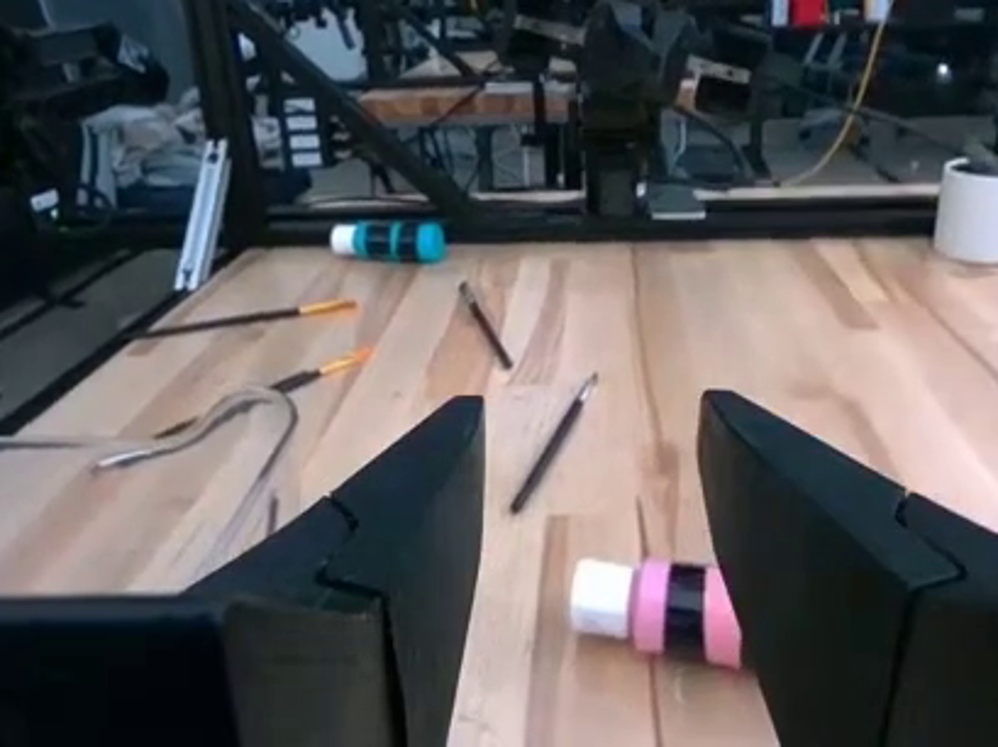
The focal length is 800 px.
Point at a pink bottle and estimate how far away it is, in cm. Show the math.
Location: (660, 604)
Edge pixels: (653, 652), (666, 560)
Size in pixels = √((666 - 653)² + (652 - 560)²) = 93 px
Actual size ≈ 3.2 cm
Distance = focal length × actual size / size in pixels = 800 × 3.2 / 93 = 27.5 cm
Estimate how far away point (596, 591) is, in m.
0.295
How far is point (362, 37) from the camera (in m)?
2.070
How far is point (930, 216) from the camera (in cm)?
72.9
